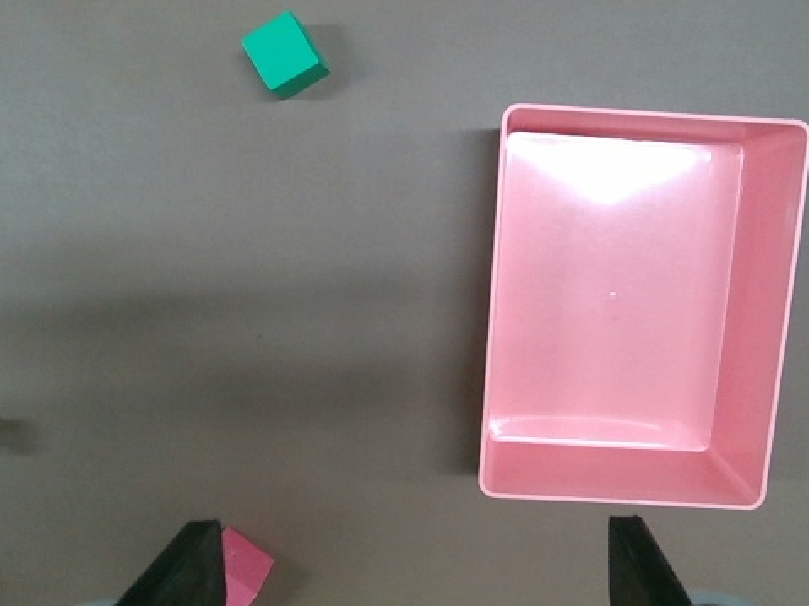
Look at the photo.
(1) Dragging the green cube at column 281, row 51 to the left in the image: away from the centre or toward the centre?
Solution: away from the centre
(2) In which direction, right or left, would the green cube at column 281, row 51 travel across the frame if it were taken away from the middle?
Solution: left
